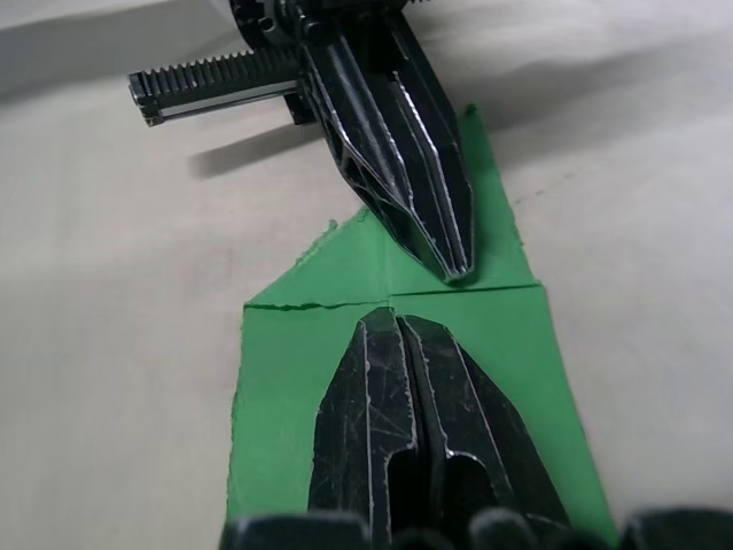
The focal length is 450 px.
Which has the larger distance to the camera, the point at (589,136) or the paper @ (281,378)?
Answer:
the point at (589,136)
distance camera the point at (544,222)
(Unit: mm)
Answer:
122 mm
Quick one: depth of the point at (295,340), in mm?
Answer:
109 mm
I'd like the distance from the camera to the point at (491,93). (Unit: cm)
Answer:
14.8 cm
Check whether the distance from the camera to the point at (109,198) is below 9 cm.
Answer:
no
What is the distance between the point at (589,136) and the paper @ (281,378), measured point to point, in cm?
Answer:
11.5 cm
